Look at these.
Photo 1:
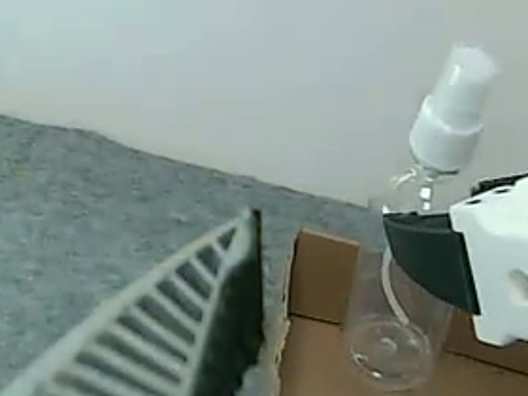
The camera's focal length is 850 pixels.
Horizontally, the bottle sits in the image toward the right.
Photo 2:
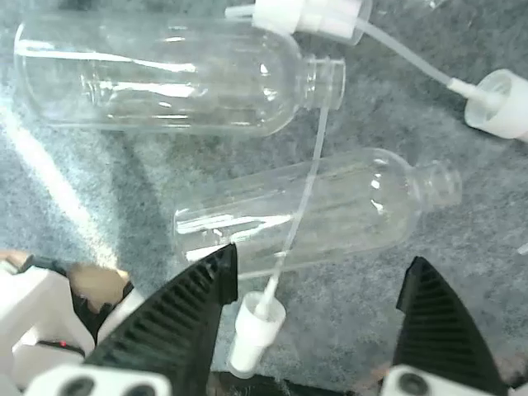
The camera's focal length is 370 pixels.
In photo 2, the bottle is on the left.
